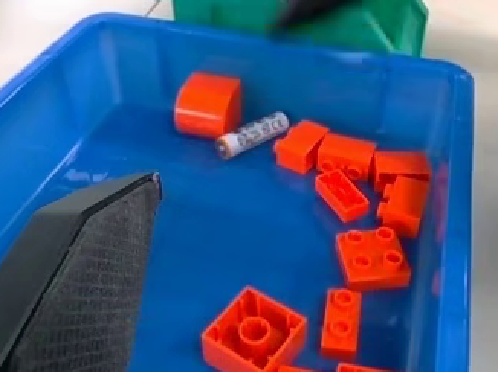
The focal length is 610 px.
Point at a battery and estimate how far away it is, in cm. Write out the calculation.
Position in the image: (263, 130)
Edges: (217, 151), (286, 118)
Size in pixels = sqrt((286 - 217)**2 + (151 - 118)**2) = 76 px
True size ~ 4.5 cm
Distance from the camera = focal length * true size / size in pixels = 610 * 4.5 / 76 = 36.1 cm
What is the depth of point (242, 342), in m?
0.232
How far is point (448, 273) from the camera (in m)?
0.217
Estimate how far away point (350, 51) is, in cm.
33.9
